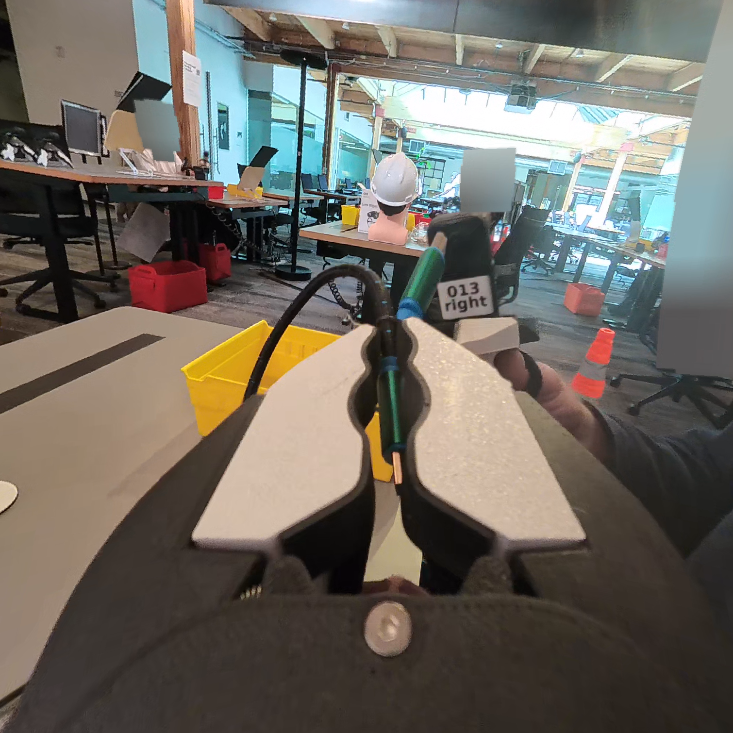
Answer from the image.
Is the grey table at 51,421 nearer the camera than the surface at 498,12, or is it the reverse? The grey table at 51,421
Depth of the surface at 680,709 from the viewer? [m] 0.04 meters
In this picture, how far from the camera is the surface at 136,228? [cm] 343 centimeters
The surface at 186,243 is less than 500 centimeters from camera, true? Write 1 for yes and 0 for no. 1
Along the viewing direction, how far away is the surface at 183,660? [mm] 49 millimeters
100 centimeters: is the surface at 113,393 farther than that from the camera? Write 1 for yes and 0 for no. 0
